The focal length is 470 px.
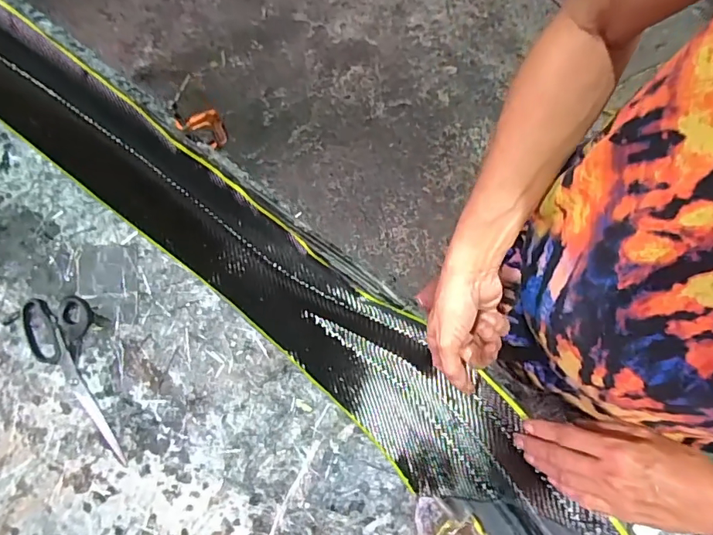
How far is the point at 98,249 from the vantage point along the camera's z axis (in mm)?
634

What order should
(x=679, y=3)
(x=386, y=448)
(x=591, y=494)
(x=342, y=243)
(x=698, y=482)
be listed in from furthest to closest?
(x=342, y=243) > (x=386, y=448) > (x=591, y=494) > (x=698, y=482) > (x=679, y=3)

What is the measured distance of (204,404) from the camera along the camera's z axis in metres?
0.605

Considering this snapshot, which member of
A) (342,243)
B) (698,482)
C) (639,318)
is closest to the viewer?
(639,318)

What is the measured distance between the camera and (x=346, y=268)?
0.557m

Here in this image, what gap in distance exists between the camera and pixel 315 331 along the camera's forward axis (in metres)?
0.539

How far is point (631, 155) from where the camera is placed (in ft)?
0.988

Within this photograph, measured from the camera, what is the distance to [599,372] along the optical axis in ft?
1.286

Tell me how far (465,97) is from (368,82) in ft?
1.075

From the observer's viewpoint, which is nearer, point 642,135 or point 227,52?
point 642,135

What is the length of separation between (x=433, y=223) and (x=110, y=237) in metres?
1.009

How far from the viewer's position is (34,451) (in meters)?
0.587

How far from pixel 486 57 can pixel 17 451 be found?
163.7 cm

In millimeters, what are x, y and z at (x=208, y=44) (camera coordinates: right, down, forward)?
(-510, -768, 1618)

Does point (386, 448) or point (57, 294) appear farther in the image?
point (57, 294)

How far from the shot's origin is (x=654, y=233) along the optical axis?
0.281m

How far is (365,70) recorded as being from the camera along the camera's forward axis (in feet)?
5.240

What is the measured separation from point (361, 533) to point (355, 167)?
112.8 centimetres

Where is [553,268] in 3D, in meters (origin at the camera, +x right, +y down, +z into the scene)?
(0.179, 0.001, 0.429)

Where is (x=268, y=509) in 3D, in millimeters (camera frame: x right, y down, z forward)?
(-109, 301, 586)

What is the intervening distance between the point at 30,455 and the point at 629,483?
2.174ft

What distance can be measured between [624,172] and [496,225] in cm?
11.6

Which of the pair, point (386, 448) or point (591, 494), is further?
point (386, 448)
